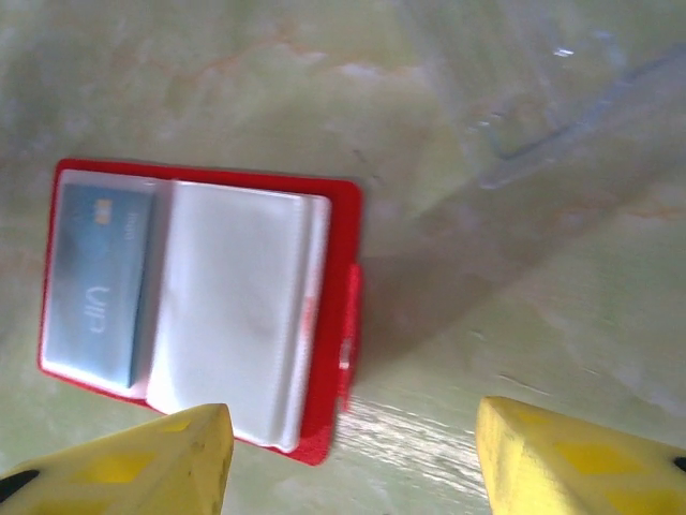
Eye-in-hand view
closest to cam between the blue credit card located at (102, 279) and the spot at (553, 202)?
the spot at (553, 202)
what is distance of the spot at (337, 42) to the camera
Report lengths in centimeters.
16.0 centimeters
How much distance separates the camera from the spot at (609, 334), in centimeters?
12.9 centimeters
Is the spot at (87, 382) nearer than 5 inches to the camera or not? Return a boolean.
false
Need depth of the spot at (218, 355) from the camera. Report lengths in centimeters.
16.5 centimeters
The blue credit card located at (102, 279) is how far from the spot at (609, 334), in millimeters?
198 millimeters
